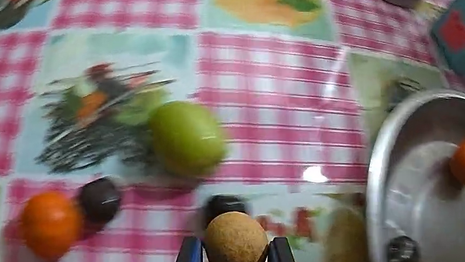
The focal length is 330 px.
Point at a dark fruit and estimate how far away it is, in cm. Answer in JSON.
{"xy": [402, 257], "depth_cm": 18.3}
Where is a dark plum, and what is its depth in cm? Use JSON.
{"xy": [99, 200], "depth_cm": 17.1}
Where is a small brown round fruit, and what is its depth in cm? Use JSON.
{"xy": [235, 245], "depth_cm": 11.7}
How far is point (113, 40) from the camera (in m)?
0.23
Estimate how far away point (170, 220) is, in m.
0.19
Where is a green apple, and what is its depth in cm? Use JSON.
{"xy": [187, 137], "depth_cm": 17.7}
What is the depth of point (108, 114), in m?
0.21
